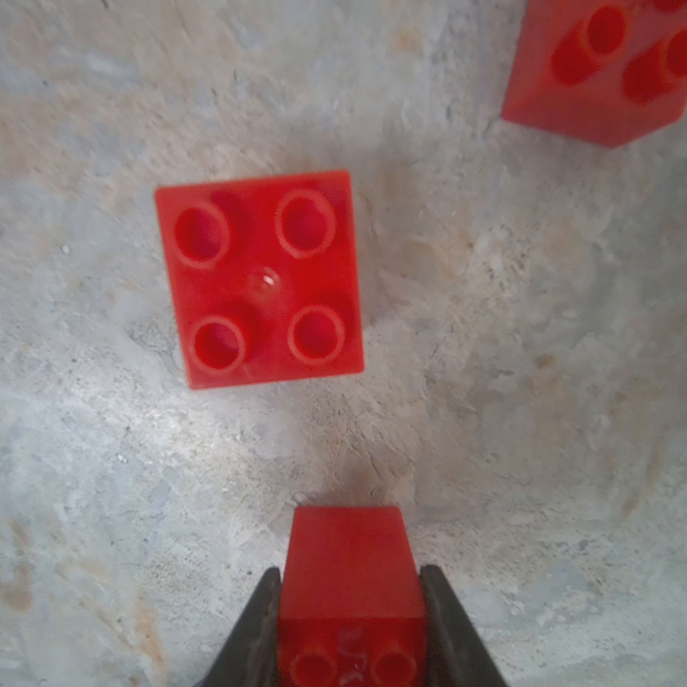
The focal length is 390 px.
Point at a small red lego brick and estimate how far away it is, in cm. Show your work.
Position in the image: (350, 631)
Edge pixels: (280, 596), (423, 596)
Apparent span = 423 - 280 = 143 px
True span ~ 3.0 cm
Distance from the camera = focal length * true span / apparent span = 390 * 3.0 / 143 = 8.2 cm
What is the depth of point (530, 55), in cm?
8.5
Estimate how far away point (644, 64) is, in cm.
7.7
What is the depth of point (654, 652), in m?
0.136
